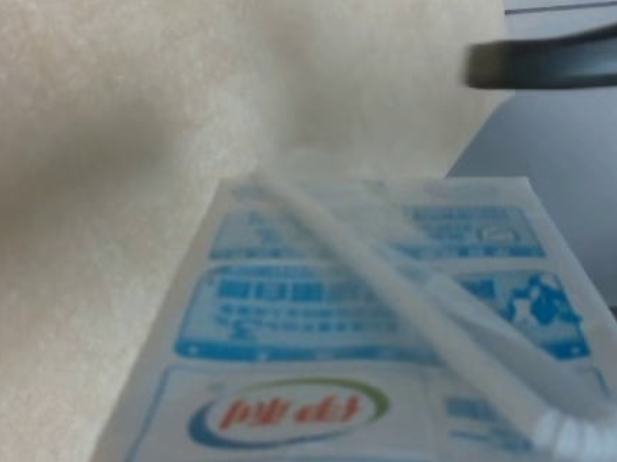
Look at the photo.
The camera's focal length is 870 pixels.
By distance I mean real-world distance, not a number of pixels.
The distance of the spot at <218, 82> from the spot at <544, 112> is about 371 mm.
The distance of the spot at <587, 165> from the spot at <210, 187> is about 407 mm.
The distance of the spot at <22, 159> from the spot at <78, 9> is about 61 mm.
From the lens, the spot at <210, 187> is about 396 mm away.
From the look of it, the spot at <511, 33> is 660 mm from the camera.
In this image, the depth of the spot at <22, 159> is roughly 316 mm.
